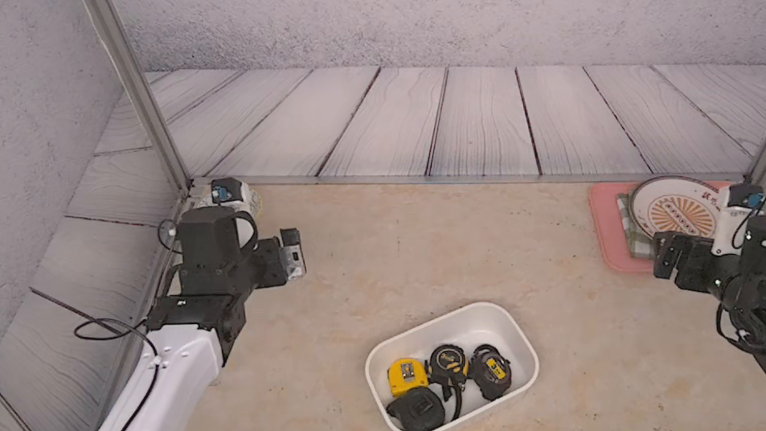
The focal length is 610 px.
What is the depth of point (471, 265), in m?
1.109
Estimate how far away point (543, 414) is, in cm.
91.9
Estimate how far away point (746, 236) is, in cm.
66.5
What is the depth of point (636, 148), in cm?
123.3
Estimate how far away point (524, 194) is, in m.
1.220
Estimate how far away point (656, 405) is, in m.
0.929
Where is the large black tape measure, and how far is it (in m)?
(420, 409), 0.879 m
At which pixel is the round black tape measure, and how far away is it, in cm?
(448, 365), 93.0 cm
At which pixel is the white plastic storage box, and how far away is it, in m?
(484, 323), 0.968 m
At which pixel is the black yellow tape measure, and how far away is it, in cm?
(491, 373), 91.8 cm
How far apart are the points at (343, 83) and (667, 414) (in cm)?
77.8
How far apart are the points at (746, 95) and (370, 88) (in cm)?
70.1
